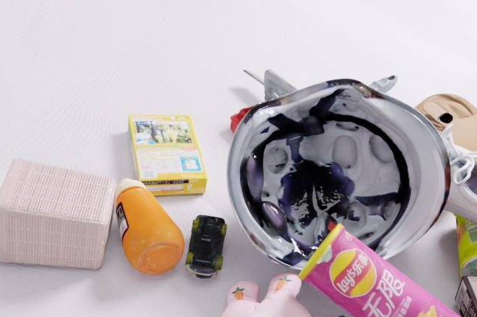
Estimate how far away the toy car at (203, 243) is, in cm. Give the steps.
Endpoints: (211, 216), (201, 278)
True size ≈ 7.4 cm
Size in pixels = sqrt((211 - 201)^2 + (278 - 216)^2) = 63 px
Focal length ≈ 680 px
Depth = focal length * true size / size in pixels = 680 * 7.4 / 63 = 79.9 cm
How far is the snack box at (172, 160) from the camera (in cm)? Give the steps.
Endpoints: (167, 115), (167, 195)
True size ≈ 10.9 cm
Size in pixels = 195 - 115 = 80 px
Depth = focal length * true size / size in pixels = 680 * 10.9 / 80 = 92.7 cm
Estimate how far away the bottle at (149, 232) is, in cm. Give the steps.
Endpoints: (116, 189), (176, 265)
True size ≈ 11.5 cm
Size in pixels = sqrt((176 - 116)^2 + (265 - 189)^2) = 97 px
Depth = focal length * true size / size in pixels = 680 * 11.5 / 97 = 80.6 cm
